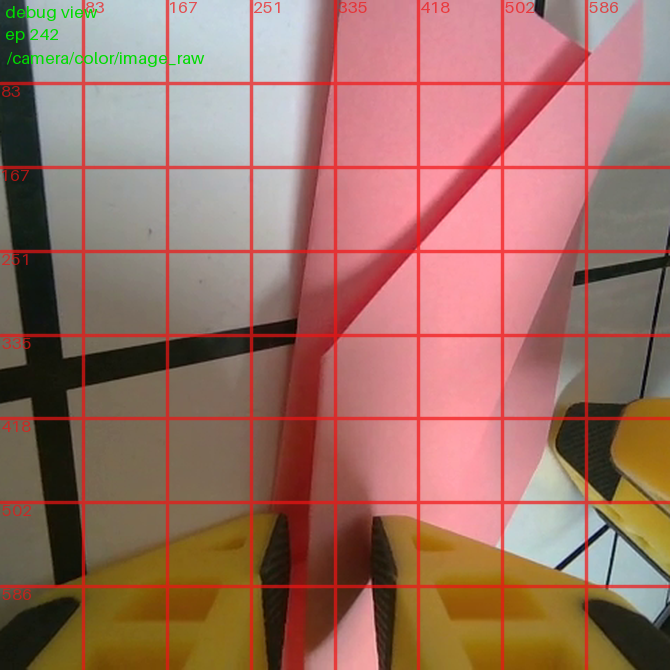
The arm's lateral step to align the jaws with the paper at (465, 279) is twenty-six millimetres to the right.
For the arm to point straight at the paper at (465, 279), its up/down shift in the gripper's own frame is thirty-five millimetres up.
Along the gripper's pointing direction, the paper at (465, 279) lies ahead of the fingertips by thirty-three millimetres.
